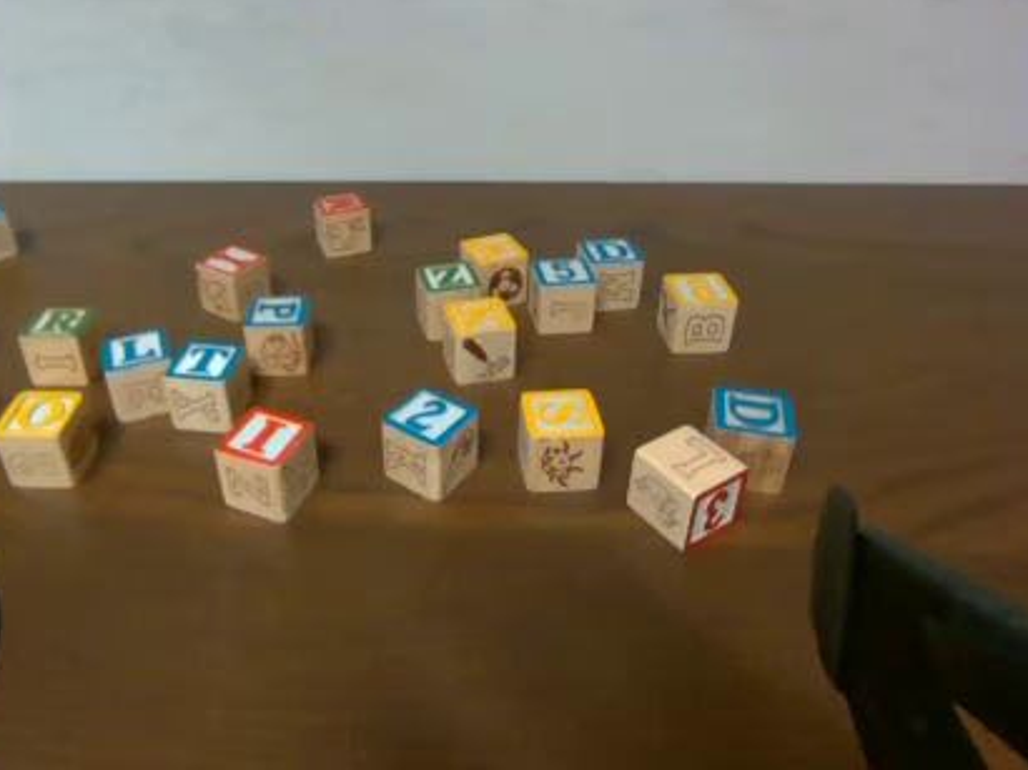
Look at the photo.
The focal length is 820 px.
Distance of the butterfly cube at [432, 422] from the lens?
About 329 mm from the camera.
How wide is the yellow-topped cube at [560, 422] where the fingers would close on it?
Approximately 33 mm.
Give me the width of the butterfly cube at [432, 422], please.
Just about 41 mm.
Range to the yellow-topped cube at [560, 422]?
Maybe 326 mm.
